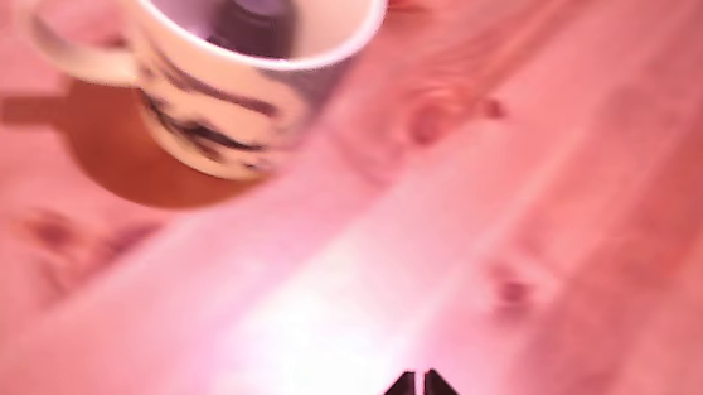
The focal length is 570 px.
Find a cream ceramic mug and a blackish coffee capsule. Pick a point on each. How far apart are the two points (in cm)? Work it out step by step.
Cream ceramic mug: at (231, 112), depth ≈ 18.6 cm
Blackish coffee capsule: at (253, 24), depth ≈ 20.9 cm
Offset in the image plane ≈ 3.8 cm
Depth offset = 20.9 - 18.6 = 2.3 cm
Straight-line distance = √(offset in the image plane² + depth offset²) = √(3.8² + 2.3²) = 4.4 cm
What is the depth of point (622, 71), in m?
0.351
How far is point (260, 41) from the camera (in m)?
0.214
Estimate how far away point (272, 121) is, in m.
0.194
